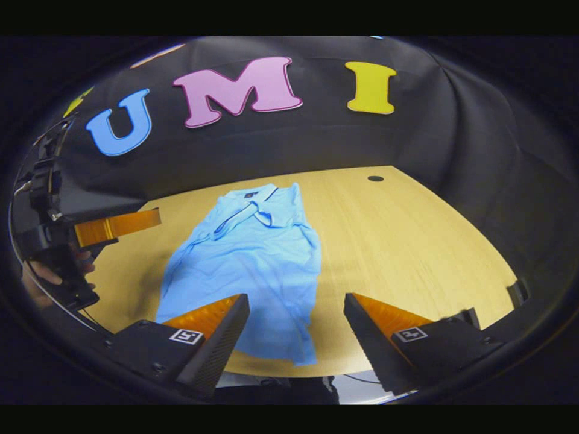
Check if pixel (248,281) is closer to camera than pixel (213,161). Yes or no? Yes.
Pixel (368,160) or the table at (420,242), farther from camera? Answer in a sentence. Of pixel (368,160) and the table at (420,242), the one with the larger depth is pixel (368,160).
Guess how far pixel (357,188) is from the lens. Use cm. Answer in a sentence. Pixel (357,188) lies at roughly 54.1 centimeters from the camera.
